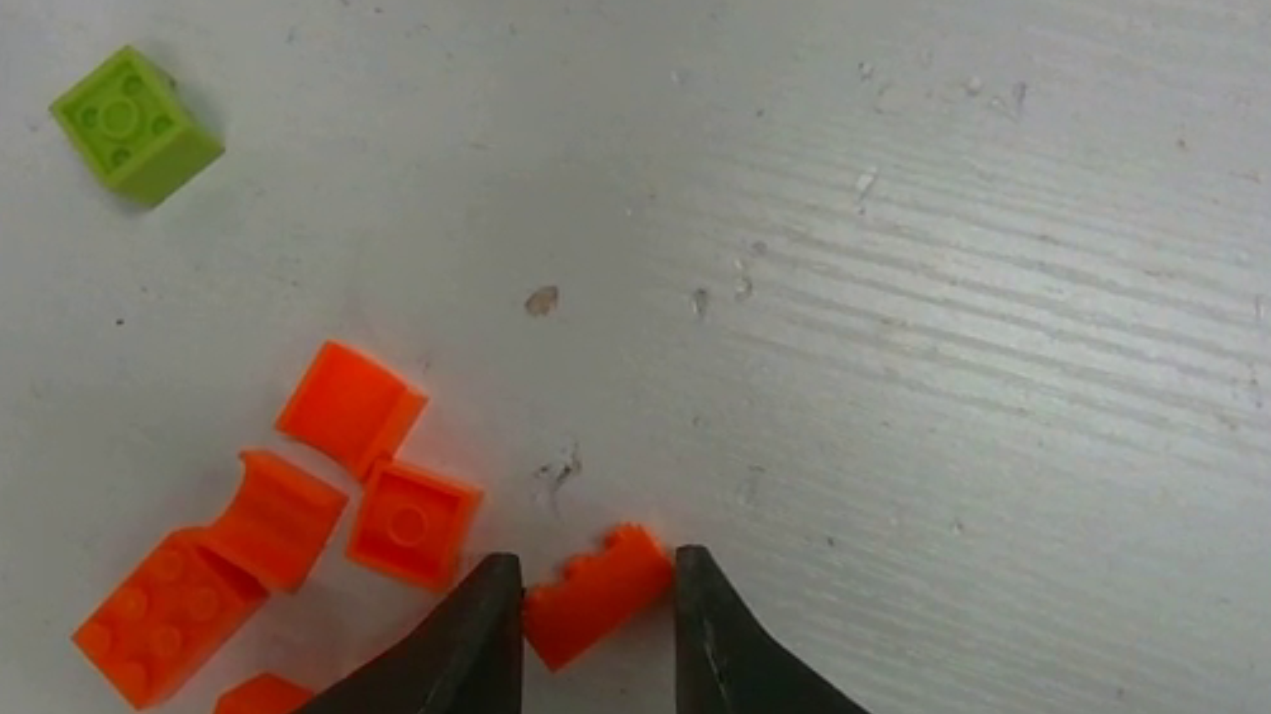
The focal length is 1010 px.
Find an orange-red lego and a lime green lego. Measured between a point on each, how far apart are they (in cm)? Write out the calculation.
Orange-red lego: pixel (621, 581), depth ≈ 14.8 cm
Lime green lego: pixel (127, 120), depth ≈ 15.0 cm
Gap across the image ≈ 10.2 cm
Depth gap = 15.0 − 14.8 = 0.2 cm
Straight-line distance = √(gap across the image² + depth gap²) = √(10.2² + 0.2²) = 10.2 cm
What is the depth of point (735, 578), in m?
0.152
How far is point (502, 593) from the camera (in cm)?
12.2
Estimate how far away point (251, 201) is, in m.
0.159
